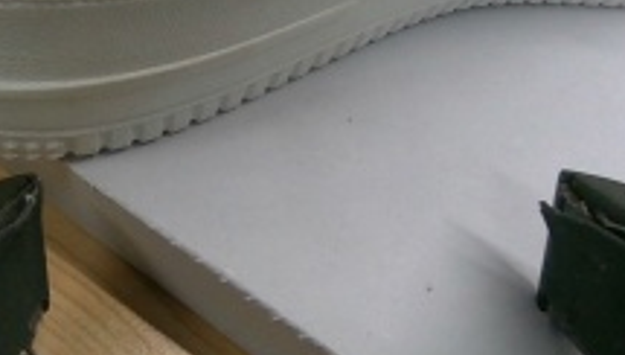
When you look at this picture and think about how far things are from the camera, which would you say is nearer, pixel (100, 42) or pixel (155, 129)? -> pixel (100, 42)
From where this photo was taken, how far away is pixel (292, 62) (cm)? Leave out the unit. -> 11
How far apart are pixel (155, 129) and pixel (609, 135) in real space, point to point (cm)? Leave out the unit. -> 9
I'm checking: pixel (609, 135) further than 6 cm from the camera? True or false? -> True.
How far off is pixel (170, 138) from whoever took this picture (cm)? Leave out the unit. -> 11
